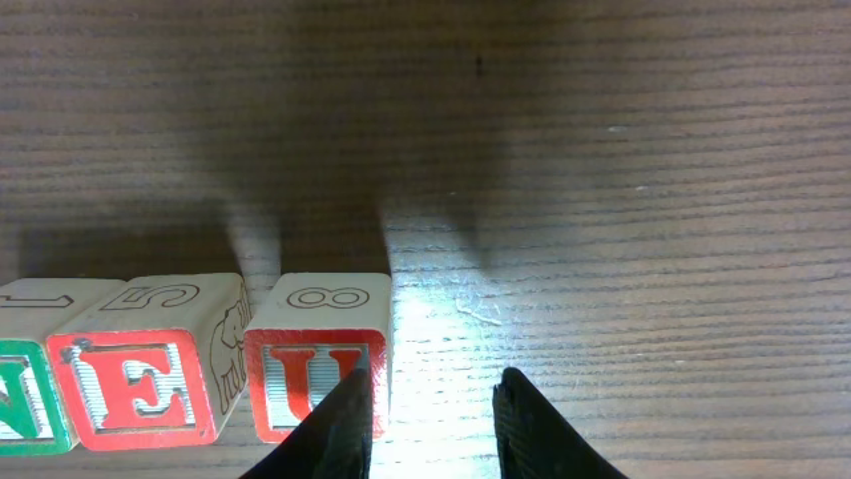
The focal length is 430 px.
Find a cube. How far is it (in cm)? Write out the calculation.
Location: (321, 330)
Edge pixels: (248, 359), (390, 355)
Size in the image = √((390 - 248)² + (359 - 355)²) = 142 px
Real size ≈ 3.1 cm
Distance from the camera = focal length × real size / size in the image = 430 × 3.1 / 142 = 9.4 cm
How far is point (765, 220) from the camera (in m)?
0.118
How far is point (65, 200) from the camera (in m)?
0.108
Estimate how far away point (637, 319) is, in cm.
12.7
